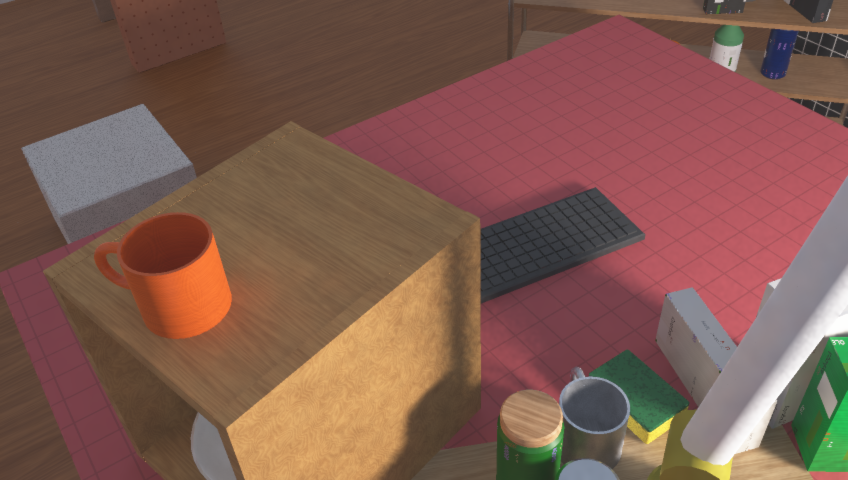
Which is closer: the mug at pixel [593, 414], the keyboard at pixel [551, 241]?
Pretty sure it's the mug.

Please tell me whether the point at [491, 271] or the jar at pixel [529, 437] is farther from the camera.
Probably the point at [491, 271].

As seen in the photo, which lies farther from the camera: the point at [382, 455] or the point at [478, 75]?
It would be the point at [478, 75].

For the log: distance between the jar at pixel [529, 437] and the keyboard at pixel [551, 241], in mm?
455mm or so.

